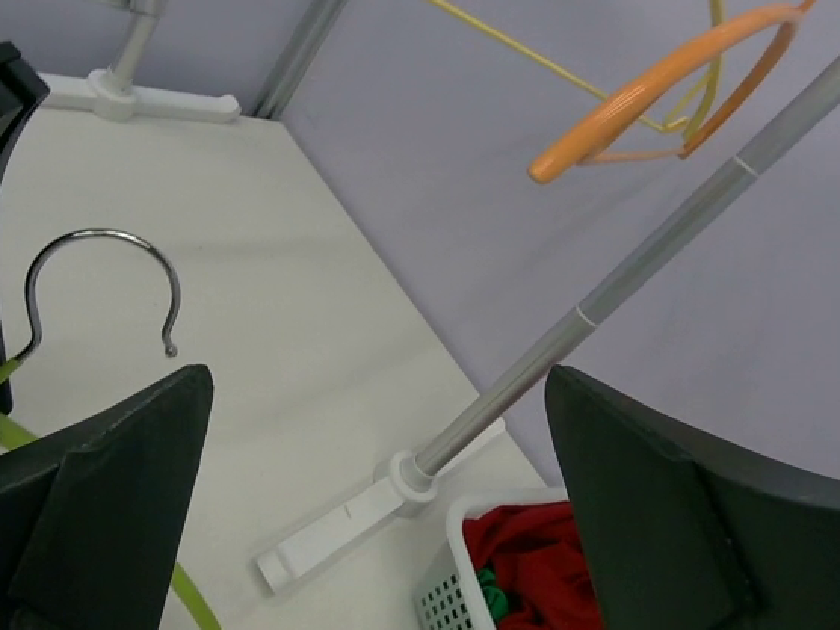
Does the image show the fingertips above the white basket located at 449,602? Yes.
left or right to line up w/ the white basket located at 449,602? Right, that's it.
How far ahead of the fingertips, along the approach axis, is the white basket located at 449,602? I'd say 0.031 m.
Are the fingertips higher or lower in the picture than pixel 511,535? The fingertips are higher in the picture.
